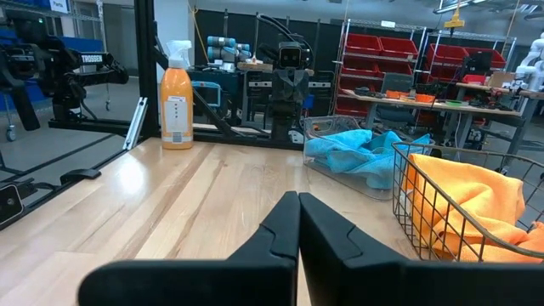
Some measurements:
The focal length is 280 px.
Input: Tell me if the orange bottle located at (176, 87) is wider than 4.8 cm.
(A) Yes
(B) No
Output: A
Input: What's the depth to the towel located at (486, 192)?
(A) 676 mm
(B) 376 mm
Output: B
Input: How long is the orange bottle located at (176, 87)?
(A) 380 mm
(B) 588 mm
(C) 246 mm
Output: C
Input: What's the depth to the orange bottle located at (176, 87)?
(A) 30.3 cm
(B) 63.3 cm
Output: B
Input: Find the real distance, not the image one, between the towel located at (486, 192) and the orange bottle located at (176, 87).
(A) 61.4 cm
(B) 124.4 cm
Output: A
